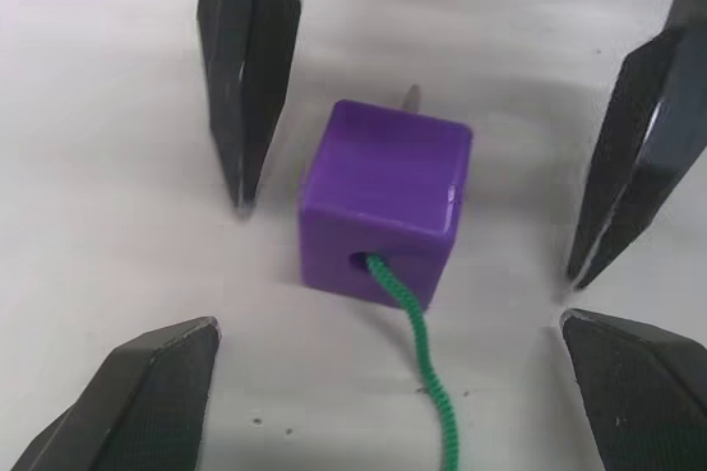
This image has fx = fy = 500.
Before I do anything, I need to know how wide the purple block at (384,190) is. 1.1 inches
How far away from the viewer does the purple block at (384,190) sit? 3.6 inches
